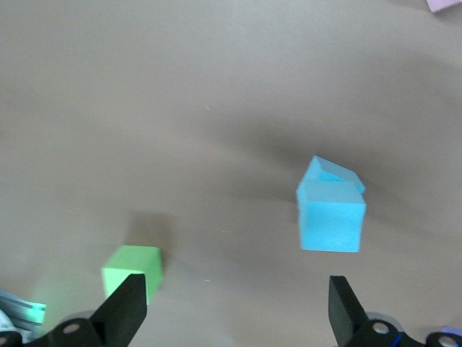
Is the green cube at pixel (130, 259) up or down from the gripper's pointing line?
down
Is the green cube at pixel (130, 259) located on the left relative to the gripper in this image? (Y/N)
Y
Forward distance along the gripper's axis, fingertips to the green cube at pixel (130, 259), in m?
0.288 m
